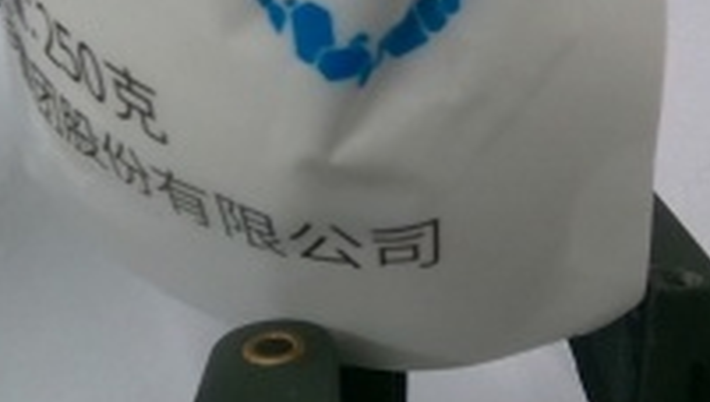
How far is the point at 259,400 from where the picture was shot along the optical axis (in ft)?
0.221

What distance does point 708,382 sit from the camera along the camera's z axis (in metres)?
0.071

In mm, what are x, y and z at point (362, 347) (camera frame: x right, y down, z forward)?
(1, 15, 77)

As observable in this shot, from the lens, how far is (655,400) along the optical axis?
7.4cm

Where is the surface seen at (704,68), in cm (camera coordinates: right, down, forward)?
(7.4, -2.8, 15.5)

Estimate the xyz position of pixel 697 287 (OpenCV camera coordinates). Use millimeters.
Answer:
(32, 8, 70)

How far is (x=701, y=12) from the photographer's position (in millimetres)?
165

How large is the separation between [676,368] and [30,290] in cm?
18.8

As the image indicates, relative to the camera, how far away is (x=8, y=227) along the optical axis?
0.244m

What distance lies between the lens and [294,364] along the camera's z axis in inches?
2.83

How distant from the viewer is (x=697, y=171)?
0.141 meters

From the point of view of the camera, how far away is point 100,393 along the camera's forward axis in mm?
180

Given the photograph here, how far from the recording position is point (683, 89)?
0.507 ft
